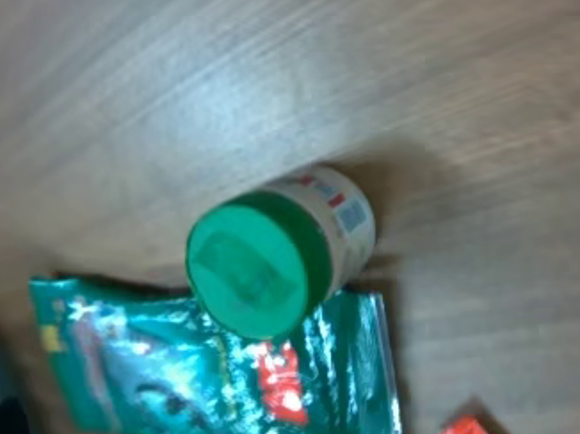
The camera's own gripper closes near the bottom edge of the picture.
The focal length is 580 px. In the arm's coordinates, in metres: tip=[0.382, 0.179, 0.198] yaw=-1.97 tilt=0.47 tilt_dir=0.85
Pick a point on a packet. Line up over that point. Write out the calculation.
Packet: pixel (281, 402)
Spot straight below the gripper: (502, 181)
Error right in the image ~ -0.120 m
Error up in the image ~ -0.155 m
Image right, in the arm's axes = (cos(yaw), sin(yaw)) = (cos(-1.97), sin(-1.97)) = (-0.389, -0.921)
Image up, in the arm's axes = (-sin(yaw), cos(yaw)) = (0.921, -0.389)
Move = error right * image right + error up * image up = -0.120 * (-0.389, -0.921) + (-0.155) * (0.921, -0.389) = (-0.096, 0.171) m
New position = tip + move = (0.382, 0.179) + (-0.096, 0.171) = (0.286, 0.350) m
Distance to move = sqrt((-0.096)**2 + 0.171**2) = 0.196 m
Lined up before moving (within 0.02 m)? 0.196 >= 0.02, so no
